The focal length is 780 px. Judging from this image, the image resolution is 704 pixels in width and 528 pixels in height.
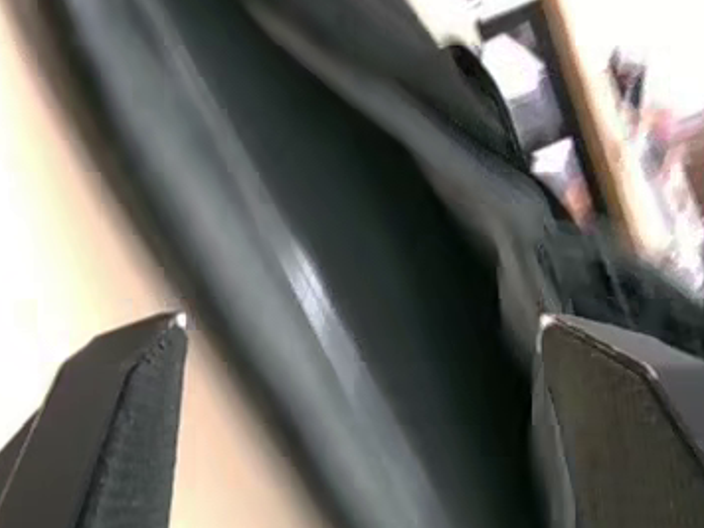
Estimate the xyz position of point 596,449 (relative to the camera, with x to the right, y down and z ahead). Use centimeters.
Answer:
(2.7, 2.0, 8.7)

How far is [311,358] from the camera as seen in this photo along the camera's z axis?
0.257 metres

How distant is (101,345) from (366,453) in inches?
7.58

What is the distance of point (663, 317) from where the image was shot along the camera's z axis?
0.295 metres

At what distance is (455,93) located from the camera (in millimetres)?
288

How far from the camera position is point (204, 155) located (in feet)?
0.816

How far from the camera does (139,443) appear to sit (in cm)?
7.5

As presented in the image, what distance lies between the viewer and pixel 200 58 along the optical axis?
259mm

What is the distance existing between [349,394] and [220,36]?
0.427 ft

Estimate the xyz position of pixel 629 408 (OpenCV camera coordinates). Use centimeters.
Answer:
(2.7, 1.4, 7.9)

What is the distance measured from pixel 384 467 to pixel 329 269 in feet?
0.231

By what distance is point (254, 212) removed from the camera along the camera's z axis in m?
0.259

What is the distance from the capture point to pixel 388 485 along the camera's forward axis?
26.7 cm

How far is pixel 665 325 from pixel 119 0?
22.2 centimetres

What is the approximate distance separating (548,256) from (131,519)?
0.735ft

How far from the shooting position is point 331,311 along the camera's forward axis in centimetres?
27.1

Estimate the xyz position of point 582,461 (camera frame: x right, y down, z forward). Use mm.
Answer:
(26, 23, 92)
